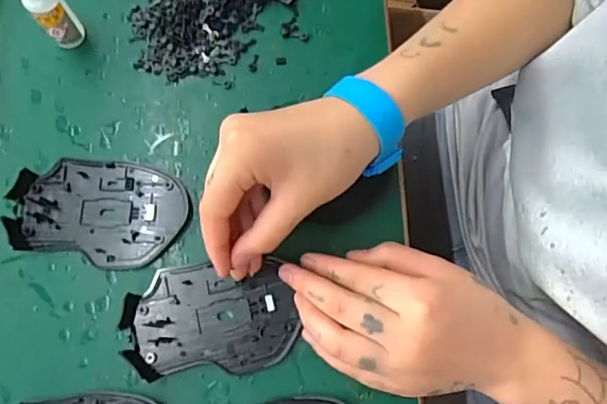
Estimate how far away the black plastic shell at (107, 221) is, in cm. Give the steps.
Endpoints: (6, 193), (182, 230)
Physical span ≈ 12.2 cm
Span in pixels = √((182 − 6)² + (230 − 193)²) = 180 px
Focal length ≈ 490 px
Depth = focal length × physical span / span in pixels = 490 × 12.2 / 180 = 33.2 cm
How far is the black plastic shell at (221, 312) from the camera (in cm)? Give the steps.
Endpoints: (119, 329), (298, 314)
Physical span ≈ 11.6 cm
Span in pixels = √((298 − 119)² + (329 − 314)²) = 180 px
Depth = focal length × physical span / span in pixels = 490 × 11.6 / 180 = 31.6 cm
